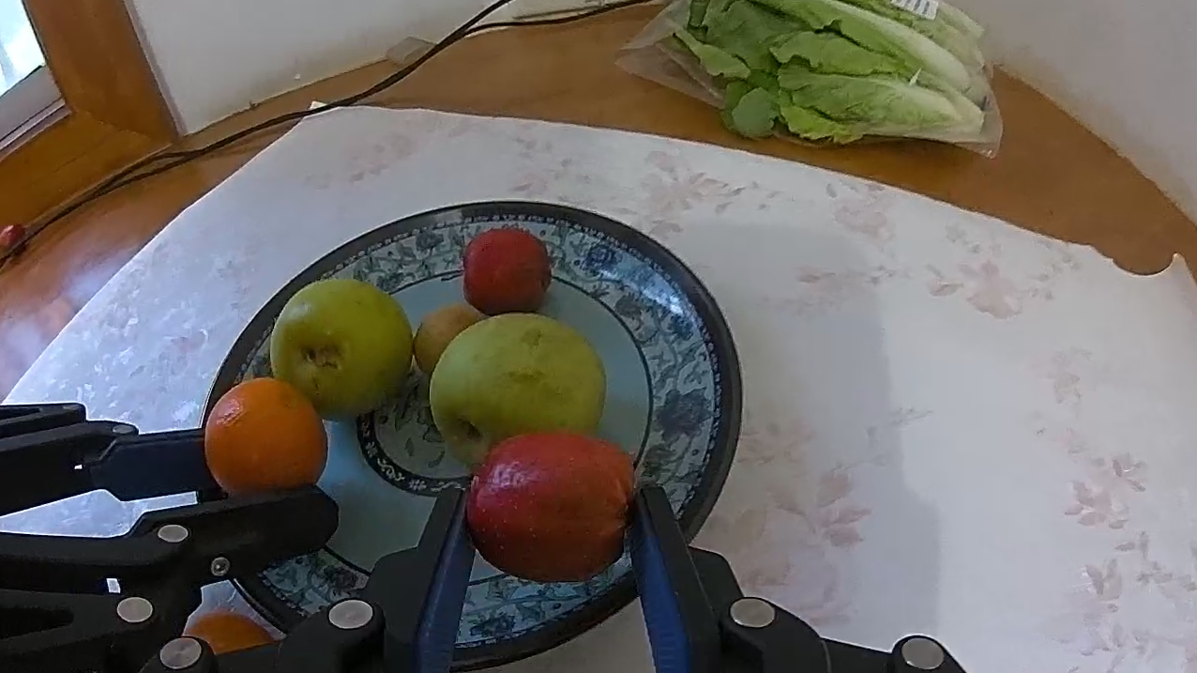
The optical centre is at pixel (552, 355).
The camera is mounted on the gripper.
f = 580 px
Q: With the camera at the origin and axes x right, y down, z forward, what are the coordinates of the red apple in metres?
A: [-0.001, 0.026, 0.105]
